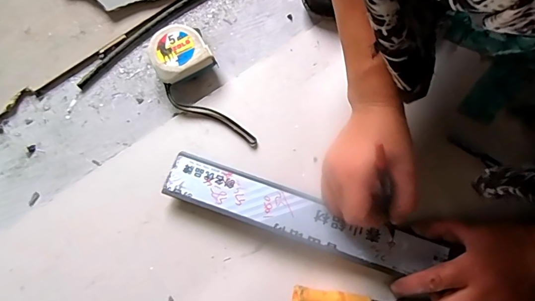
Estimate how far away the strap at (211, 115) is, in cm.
46.0
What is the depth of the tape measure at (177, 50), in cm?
46.9
